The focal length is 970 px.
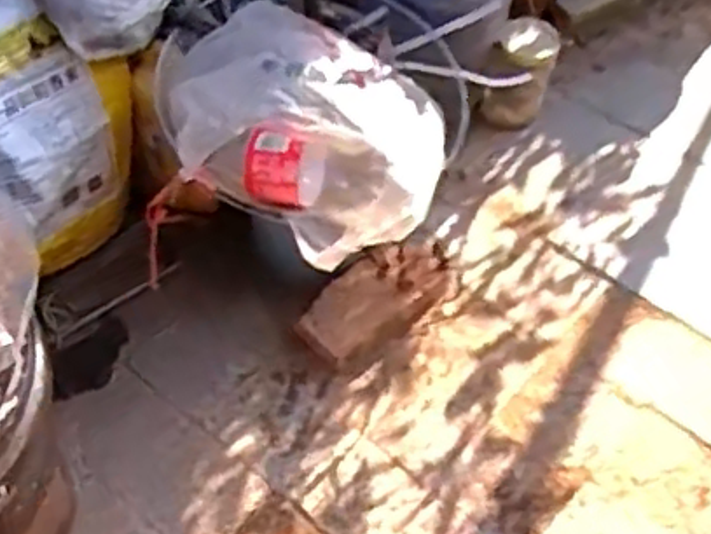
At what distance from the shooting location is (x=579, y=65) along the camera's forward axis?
6.034 feet

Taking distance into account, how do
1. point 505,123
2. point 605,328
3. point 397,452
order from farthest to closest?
point 505,123 → point 605,328 → point 397,452

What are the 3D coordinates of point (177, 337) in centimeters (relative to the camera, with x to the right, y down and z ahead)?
(-27.3, 10.9, 146.4)

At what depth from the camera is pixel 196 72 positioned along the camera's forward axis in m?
1.28

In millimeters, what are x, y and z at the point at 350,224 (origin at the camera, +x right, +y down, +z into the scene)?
(-9, -54, 1234)

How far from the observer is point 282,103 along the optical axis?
45.82 inches

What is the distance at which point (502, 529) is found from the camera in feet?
4.47

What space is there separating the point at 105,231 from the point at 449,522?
67.1 centimetres

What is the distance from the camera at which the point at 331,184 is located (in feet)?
4.10

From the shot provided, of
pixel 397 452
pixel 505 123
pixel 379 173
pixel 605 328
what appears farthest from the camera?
pixel 505 123

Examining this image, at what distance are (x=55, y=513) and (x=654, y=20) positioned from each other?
4.661 feet

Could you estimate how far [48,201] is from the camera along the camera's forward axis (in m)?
1.35

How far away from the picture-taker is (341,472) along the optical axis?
1375mm

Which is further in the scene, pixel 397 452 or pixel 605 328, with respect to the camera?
pixel 605 328

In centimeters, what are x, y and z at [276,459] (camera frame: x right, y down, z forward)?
(-11.3, 27.1, 137.5)

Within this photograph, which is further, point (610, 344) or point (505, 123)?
point (505, 123)

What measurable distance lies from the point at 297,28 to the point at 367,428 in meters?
0.57

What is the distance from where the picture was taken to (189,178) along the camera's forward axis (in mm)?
1230

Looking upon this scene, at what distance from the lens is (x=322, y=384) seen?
4.724 ft

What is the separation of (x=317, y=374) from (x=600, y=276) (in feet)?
1.59

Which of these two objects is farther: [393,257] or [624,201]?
[624,201]

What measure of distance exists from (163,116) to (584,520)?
80.4 centimetres

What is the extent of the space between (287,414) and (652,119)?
0.86 meters
